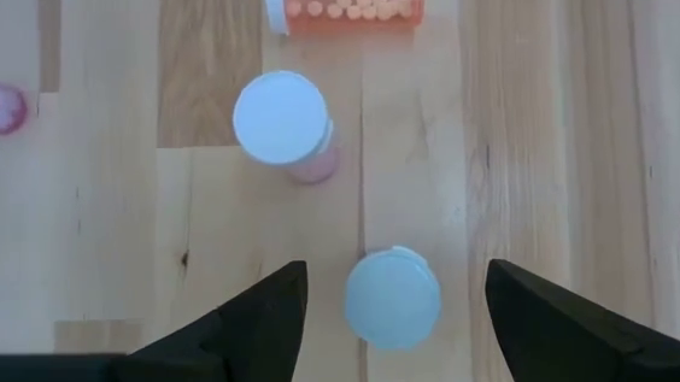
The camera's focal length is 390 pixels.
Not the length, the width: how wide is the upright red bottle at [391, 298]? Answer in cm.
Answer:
2.5 centimetres
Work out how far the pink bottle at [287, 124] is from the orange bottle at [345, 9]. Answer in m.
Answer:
0.089 metres
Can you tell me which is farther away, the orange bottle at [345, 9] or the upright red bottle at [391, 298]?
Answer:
the orange bottle
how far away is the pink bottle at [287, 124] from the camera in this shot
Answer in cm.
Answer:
10.7 centimetres
